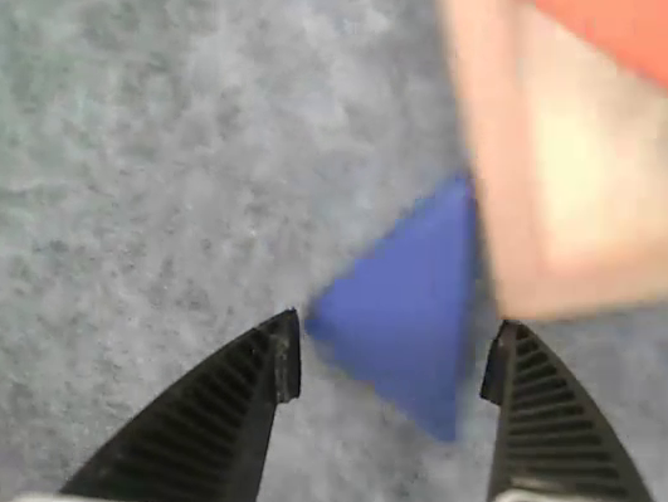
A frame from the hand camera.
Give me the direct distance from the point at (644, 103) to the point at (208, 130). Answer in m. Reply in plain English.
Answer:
The actual distance between the point at (644, 103) and the point at (208, 130) is close to 0.081 m.
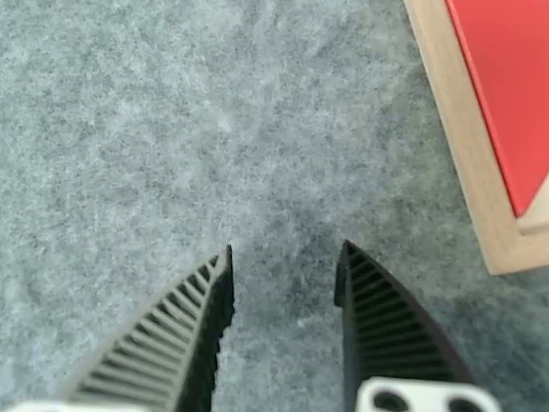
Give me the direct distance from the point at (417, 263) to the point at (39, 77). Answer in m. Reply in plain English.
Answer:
The actual distance between the point at (417, 263) and the point at (39, 77) is close to 0.125 m.
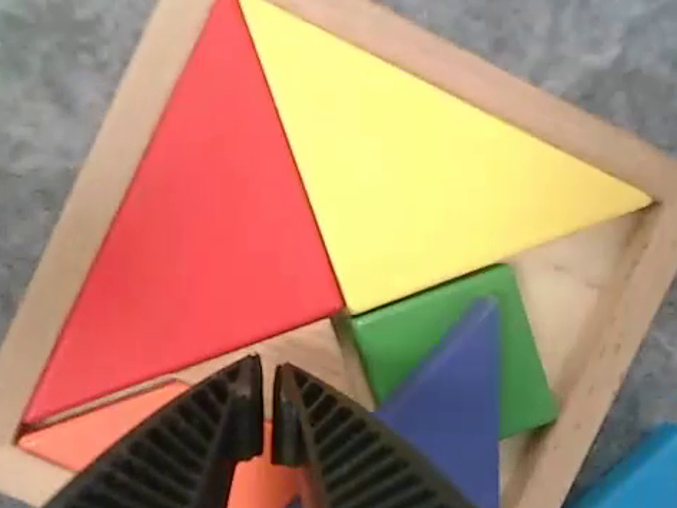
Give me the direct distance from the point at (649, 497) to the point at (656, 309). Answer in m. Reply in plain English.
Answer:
The actual distance between the point at (649, 497) and the point at (656, 309) is close to 0.042 m.
